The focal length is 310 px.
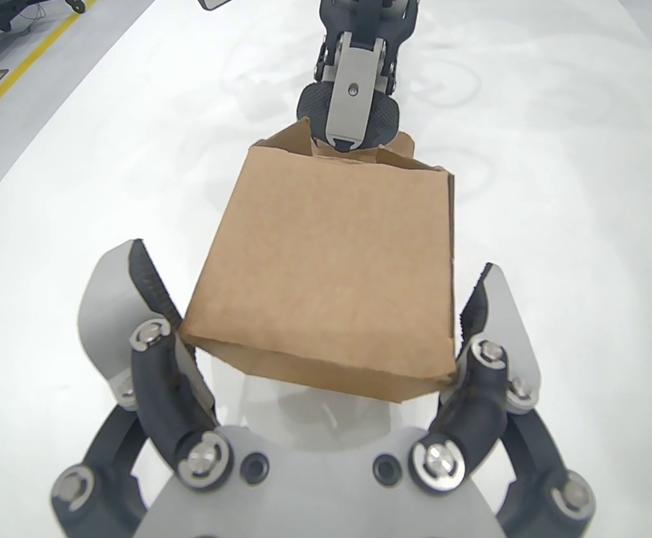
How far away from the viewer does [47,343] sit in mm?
171

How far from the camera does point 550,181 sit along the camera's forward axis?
21.9 cm

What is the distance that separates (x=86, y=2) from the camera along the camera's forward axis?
1718 millimetres

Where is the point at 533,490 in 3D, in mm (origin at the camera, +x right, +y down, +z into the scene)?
(44, 47, 66)

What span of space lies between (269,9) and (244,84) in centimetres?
14.3

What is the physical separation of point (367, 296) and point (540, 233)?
0.166m

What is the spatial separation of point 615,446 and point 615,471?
0.011 m

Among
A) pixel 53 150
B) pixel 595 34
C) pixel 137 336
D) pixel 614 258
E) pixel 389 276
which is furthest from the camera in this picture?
pixel 595 34

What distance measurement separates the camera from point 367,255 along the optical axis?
10.4cm

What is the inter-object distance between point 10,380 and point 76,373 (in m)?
0.040

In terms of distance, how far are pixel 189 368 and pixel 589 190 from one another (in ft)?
0.903

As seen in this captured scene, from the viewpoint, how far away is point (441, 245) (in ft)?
0.347

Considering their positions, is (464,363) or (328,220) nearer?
(464,363)

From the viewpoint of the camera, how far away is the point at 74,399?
158mm

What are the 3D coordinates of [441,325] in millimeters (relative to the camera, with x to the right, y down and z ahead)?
(34, 17, 92)

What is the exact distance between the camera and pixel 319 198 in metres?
0.113

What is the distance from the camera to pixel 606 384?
6.25 inches

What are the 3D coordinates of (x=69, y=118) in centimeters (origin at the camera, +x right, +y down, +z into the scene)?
(-22.8, -13.3, 25.5)

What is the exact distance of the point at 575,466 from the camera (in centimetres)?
14.3

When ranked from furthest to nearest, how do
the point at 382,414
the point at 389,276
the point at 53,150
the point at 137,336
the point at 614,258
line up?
1. the point at 53,150
2. the point at 614,258
3. the point at 382,414
4. the point at 389,276
5. the point at 137,336

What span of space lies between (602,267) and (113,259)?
25.6 cm

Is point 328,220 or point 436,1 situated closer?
point 328,220

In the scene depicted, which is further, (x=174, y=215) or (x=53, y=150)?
(x=53, y=150)
